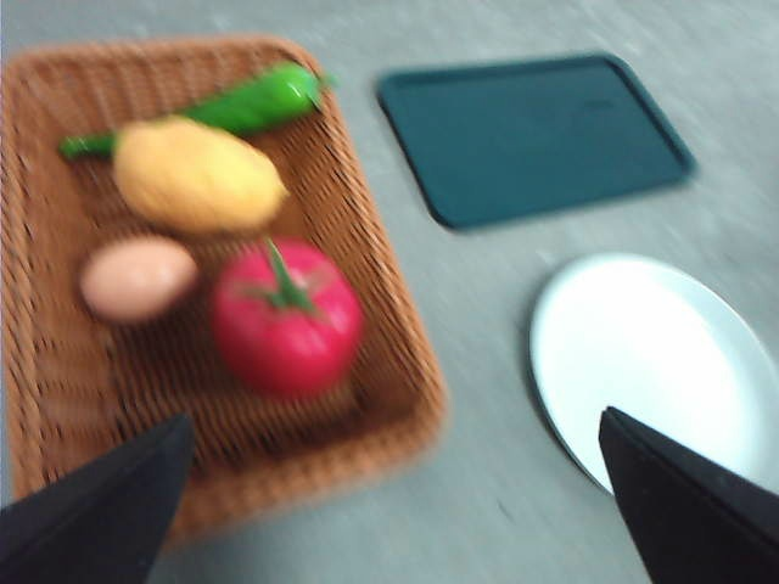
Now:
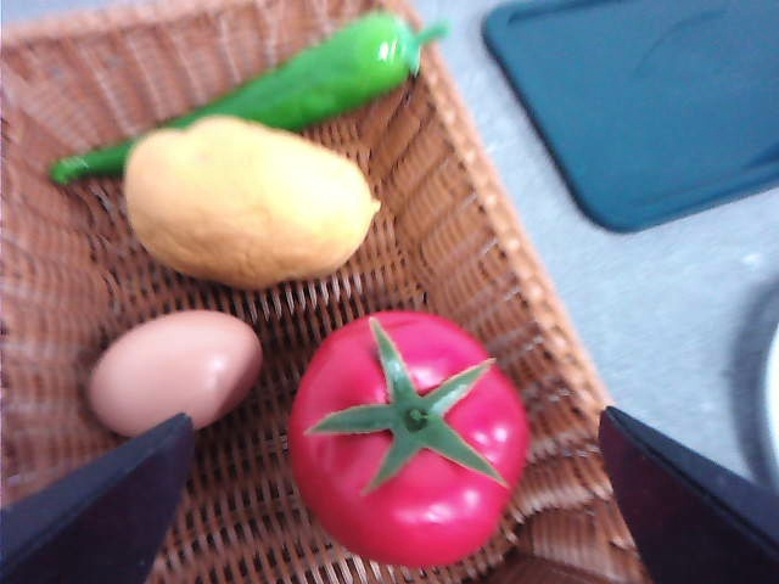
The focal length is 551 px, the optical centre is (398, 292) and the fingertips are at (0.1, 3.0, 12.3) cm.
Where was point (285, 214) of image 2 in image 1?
[222, 185]
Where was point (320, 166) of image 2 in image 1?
[248, 157]
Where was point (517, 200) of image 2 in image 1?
[390, 205]
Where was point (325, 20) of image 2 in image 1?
[259, 66]
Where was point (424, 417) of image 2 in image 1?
[294, 293]
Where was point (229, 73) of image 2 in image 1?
[190, 96]
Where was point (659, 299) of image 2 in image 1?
[478, 275]
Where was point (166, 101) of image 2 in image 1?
[144, 112]
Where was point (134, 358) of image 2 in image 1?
[113, 263]
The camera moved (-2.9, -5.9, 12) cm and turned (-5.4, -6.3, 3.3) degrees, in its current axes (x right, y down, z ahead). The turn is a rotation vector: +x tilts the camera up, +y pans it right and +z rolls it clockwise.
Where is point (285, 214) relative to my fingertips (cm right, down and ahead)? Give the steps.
Match in image 1: (222, 185)
Lens distortion: small
Without the rotation = (222, 185) rotated by (5.4, 6.3, -3.3) degrees = (276, 143)
Shift in y = 143 - 214 = -71 px
Pixels from centre = 143 - 292 = -149 px
Depth = (focal length * move down - pixels from centre * move ahead) / shift = (551 * (-5.9) - (-149) * 12) / (-71) = (-3250.9 - (-1788)) / (-71) = -1462.9 / (-71) = 20.6 cm
Right of the camera = (x - centre x) * depth / focal length = (285 - 398) * 20.6 / 551 = -4.2 cm
Down from the camera = (y - centre y) * depth / focal length = (214 - 292) * 20.6 / 551 = -2.9 cm
From the fingertips = (right, down, depth) - fingertips = (-4.2, -2.9, 20.6) - (0.1, 3.0, 12.3) = (-4.3, -5.9, 8.3) cm
Between the fingers? no
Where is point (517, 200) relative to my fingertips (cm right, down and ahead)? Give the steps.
Match in image 1: (390, 205)
Lens distortion: small
Without the rotation = (390, 205) rotated by (5.4, 6.3, -3.3) degrees = (445, 149)
Shift in x = 445 - 517 = -72 px
Pixels from centre = 445 - 398 = 47 px
Depth = (focal length * move right - pixels from centre * move ahead) / shift = (551 * (-2.9) - 47 * 12) / (-72) = (-1597.9 - 564) / (-72) = -2161.9 / (-72) = 30.0 cm
Right of the camera = (x - centre x) * depth / focal length = (517 - 398) * 30.0 / 551 = 6.5 cm
Down from the camera = (y - centre y) * depth / focal length = (200 - 292) * 30.0 / 551 = -5.0 cm
From the fingertips = (right, down, depth) - fingertips = (6.5, -5.0, 30.0) - (0.1, 3.0, 12.3) = (6.4, -8.0, 17.7) cm
Between the fingers? no
